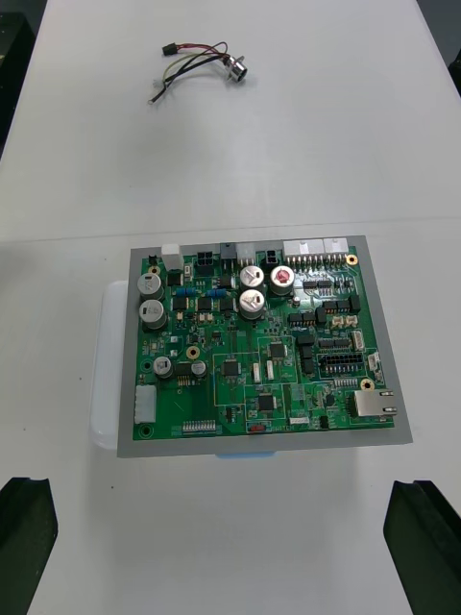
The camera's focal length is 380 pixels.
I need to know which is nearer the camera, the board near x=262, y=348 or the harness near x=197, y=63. the board
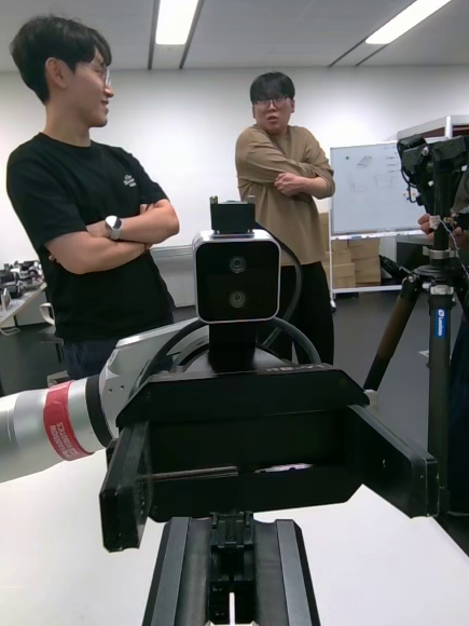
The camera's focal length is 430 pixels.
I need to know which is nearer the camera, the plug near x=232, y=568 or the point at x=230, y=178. the plug near x=232, y=568
